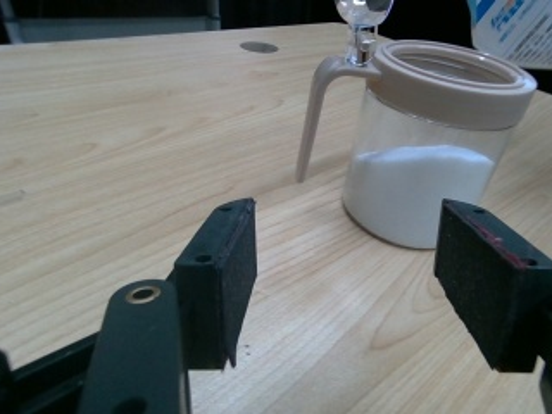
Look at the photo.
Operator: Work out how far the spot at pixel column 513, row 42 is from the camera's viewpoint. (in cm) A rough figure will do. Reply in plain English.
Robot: The spot at pixel column 513, row 42 has a depth from the camera of 22 cm.
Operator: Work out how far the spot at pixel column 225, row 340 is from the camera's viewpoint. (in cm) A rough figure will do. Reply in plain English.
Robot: The spot at pixel column 225, row 340 has a depth from the camera of 8 cm.
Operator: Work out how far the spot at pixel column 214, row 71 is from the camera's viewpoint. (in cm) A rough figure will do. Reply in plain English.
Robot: The spot at pixel column 214, row 71 has a depth from the camera of 40 cm.
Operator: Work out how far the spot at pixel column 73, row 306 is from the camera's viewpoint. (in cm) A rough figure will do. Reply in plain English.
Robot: The spot at pixel column 73, row 306 has a depth from the camera of 16 cm.
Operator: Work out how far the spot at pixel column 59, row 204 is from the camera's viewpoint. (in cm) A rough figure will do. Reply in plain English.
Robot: The spot at pixel column 59, row 204 has a depth from the camera of 21 cm.
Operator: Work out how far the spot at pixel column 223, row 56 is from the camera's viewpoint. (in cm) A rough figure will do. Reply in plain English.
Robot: The spot at pixel column 223, row 56 has a depth from the camera of 44 cm.
